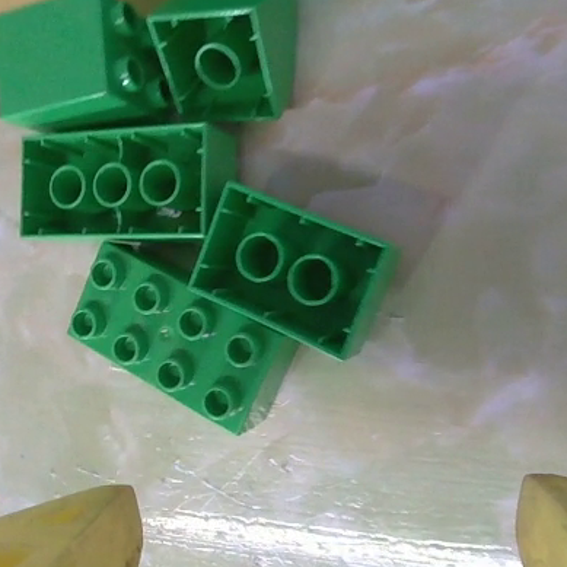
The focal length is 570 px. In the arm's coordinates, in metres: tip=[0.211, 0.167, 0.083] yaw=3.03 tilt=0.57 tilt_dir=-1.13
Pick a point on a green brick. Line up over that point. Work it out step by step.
Green brick: pixel (198, 350)
Going straight down, the gripper lands at: (407, 422)
Offset right in the picture: about -0.054 m
Offset up in the picture: about 0.021 m
Picture right, in the arm's axes = (cos(yaw), sin(yaw)) = (cos(3.03), sin(3.03)) = (-0.994, 0.111)
Picture up, in the arm's axes = (-sin(yaw), cos(yaw)) = (-0.111, -0.994)
Move = offset right * picture right + offset up * picture up = -0.054 * (-0.994, 0.111) + 0.021 * (-0.111, -0.994) = (0.051, -0.027) m
Goal = tip + move = (0.211, 0.167) + (0.051, -0.027) = (0.262, 0.140) m
Length of the move = sqrt(0.051^2 + (-0.027)^2) = 0.058 m
Lined up already (within 0.02 m)? 0.058 >= 0.02, so no
